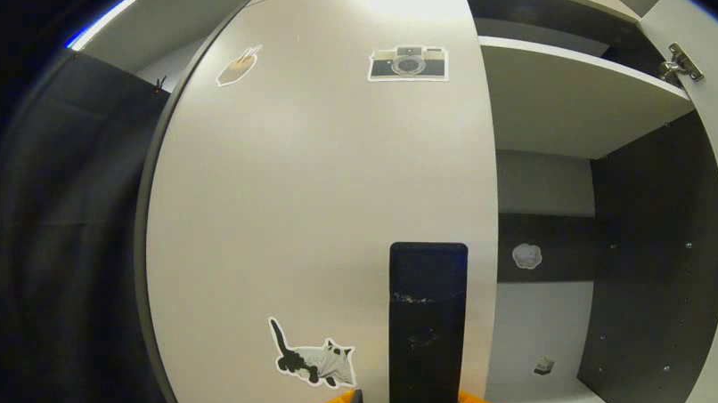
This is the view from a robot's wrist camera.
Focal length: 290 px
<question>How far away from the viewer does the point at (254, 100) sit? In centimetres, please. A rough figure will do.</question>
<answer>20 cm.</answer>
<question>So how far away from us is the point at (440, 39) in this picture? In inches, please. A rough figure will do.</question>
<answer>7 in.</answer>
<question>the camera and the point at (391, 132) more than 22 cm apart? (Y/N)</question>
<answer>N.</answer>
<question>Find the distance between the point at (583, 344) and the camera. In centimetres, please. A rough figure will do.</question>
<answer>34 cm.</answer>
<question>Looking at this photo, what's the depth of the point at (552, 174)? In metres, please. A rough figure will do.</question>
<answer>0.41 m.</answer>
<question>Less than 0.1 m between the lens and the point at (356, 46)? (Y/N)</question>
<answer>N.</answer>
